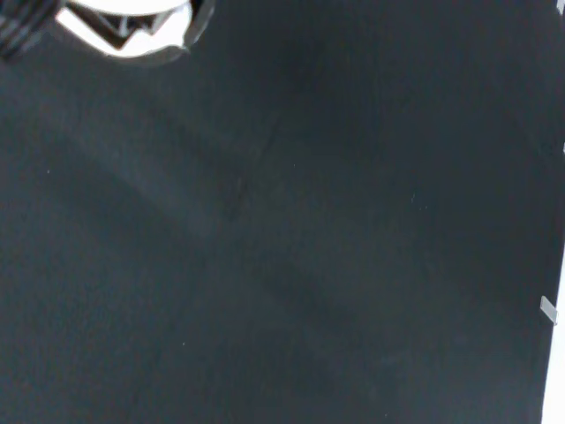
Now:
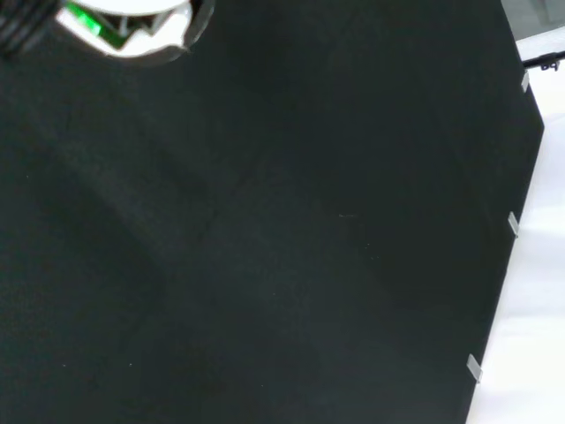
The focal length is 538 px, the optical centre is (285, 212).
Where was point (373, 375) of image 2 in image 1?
[439, 329]
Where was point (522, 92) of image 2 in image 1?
[559, 15]
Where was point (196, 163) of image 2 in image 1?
[216, 136]
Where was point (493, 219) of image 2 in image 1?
[548, 152]
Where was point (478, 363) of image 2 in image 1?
[553, 304]
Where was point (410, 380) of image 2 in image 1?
[480, 329]
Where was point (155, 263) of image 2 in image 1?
[191, 241]
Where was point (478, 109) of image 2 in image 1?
[513, 37]
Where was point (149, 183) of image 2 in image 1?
[171, 162]
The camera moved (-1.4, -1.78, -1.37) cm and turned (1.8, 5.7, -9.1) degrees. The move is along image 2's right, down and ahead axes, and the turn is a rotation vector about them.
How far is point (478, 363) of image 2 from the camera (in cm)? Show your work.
Match in image 1: (553, 304)
Lens distortion: small
With the camera's turn undone = (553, 304) rotated by (-1.8, -5.7, 9.1) degrees = (473, 353)
Parallax in y = 353 - 363 = -10 px
Pixels from centre = 353 - 212 = 141 px
Depth = (focal length * move down - pixels from centre * move ahead) / parallax = (538 * (-1.78) - 141 * (-1.37)) / (-10) = (-957.64 - (-193.17)) / (-10) = -764.47 / (-10) = 76.4 cm
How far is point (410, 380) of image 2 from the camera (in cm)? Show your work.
Match in image 1: (480, 329)
Lens distortion: small
With the camera's turn undone = (480, 329) rotated by (-1.8, -5.7, 9.1) degrees = (401, 368)
Parallax in y = 368 - 380 = -12 px
Pixels from centre = 368 - 212 = 156 px
Depth = (focal length * move down - pixels from centre * move ahead) / parallax = (538 * (-1.78) - 156 * (-1.37)) / (-12) = (-957.64 - (-213.72)) / (-12) = -743.92 / (-12) = 62.0 cm
